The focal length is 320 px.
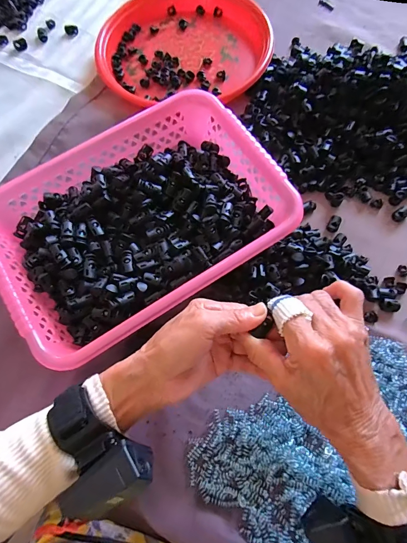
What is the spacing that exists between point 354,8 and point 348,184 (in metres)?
0.357

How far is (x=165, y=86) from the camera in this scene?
0.480m

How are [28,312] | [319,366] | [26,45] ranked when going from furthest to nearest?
[26,45], [28,312], [319,366]

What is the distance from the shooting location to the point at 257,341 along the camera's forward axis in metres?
0.258

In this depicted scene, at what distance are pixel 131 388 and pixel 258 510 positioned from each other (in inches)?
7.40

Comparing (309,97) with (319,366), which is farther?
(309,97)

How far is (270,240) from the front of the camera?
32.8cm

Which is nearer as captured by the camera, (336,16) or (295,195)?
(295,195)

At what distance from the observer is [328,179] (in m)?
0.421

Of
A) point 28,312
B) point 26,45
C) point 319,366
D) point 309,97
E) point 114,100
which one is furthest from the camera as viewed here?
point 26,45

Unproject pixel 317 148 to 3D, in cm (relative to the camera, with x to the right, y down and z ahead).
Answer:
(14.8, -16.0, 42.3)

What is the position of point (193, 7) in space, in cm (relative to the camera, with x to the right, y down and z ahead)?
(-1.7, -43.1, 53.8)

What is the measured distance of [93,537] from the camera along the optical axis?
0.968 ft

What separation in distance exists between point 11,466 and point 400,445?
0.286m

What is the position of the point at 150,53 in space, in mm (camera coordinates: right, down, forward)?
(-84, -340, 511)

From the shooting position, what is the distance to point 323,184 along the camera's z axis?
422 mm

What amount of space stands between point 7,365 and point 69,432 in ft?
0.568

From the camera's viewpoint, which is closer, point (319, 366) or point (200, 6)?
point (319, 366)

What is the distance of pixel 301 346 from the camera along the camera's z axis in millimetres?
224

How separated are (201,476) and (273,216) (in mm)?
287

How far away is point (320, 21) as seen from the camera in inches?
20.98

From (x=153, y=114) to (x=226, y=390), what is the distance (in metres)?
0.330

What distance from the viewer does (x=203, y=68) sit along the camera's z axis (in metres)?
0.489
